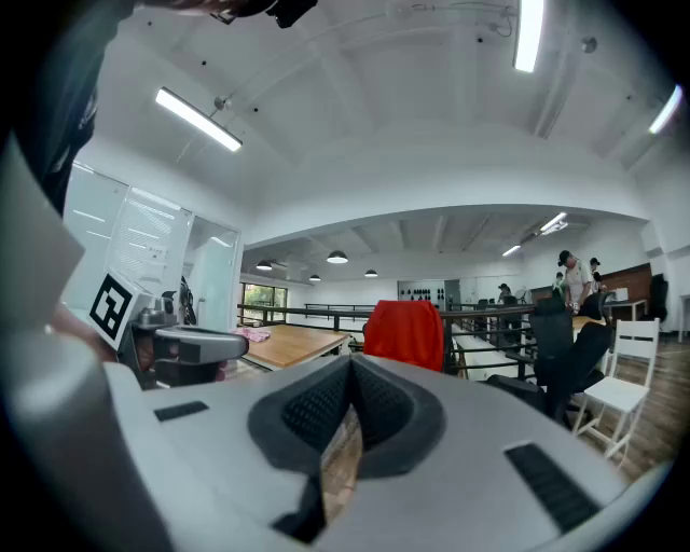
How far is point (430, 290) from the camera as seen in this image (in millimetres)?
7461

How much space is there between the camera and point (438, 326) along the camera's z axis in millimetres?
769

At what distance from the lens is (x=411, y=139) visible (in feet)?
6.585

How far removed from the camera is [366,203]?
2.102m

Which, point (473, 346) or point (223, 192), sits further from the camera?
point (473, 346)

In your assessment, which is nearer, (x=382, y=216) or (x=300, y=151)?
(x=382, y=216)

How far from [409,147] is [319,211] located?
5.623 ft

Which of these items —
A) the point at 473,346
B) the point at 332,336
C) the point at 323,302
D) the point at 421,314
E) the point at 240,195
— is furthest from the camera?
the point at 323,302

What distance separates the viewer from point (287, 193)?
2.822m

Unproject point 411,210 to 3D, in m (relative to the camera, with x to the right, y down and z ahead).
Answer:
(0.751, -0.782, 1.834)

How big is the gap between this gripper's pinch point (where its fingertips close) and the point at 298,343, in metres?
1.329

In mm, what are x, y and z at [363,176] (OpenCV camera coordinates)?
(212, -1480, 2210)

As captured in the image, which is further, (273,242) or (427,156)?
(273,242)

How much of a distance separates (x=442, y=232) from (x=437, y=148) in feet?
13.627

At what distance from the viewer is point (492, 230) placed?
447.8cm

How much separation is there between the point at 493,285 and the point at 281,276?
9066mm

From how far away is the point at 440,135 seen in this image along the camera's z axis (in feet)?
5.981

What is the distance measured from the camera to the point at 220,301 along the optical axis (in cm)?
263.3

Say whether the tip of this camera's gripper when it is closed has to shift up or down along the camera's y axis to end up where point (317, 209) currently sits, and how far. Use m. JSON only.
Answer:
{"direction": "up", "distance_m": 1.078}

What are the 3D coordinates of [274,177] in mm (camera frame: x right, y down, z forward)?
(-1658, -2149, 3072)

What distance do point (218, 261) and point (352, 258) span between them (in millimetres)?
5914

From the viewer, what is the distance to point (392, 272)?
737.3 centimetres

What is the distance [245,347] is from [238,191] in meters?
3.909

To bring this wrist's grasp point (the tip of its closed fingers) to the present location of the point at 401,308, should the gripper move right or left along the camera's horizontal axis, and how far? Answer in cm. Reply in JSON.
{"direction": "right", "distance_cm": 28.5}

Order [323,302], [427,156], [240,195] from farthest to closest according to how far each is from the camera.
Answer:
1. [323,302]
2. [240,195]
3. [427,156]

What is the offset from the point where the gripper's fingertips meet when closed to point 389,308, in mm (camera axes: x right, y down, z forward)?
(229, 136, 769)

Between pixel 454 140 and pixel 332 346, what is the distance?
313.8 cm
